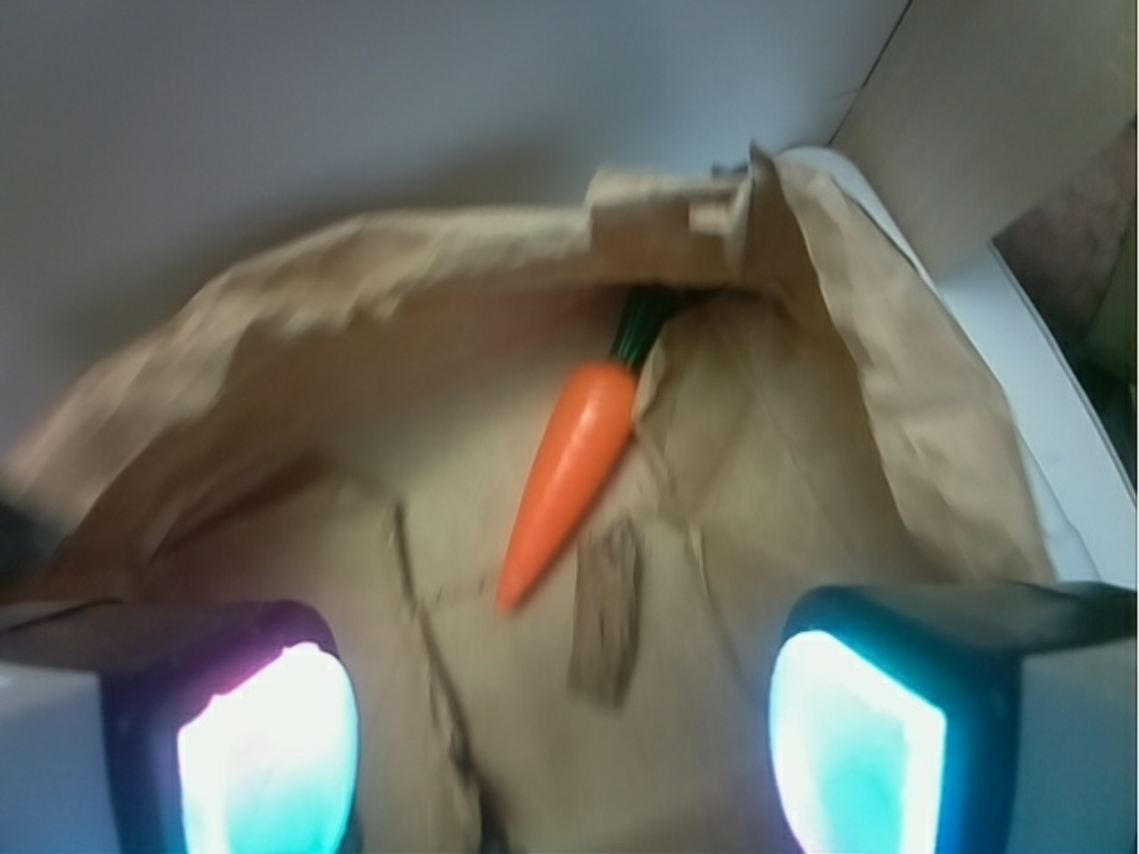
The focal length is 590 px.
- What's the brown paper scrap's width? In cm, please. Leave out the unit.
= 2.3
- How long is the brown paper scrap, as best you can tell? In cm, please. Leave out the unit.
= 6.3
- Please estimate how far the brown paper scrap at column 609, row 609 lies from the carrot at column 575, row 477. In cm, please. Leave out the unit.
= 4.8
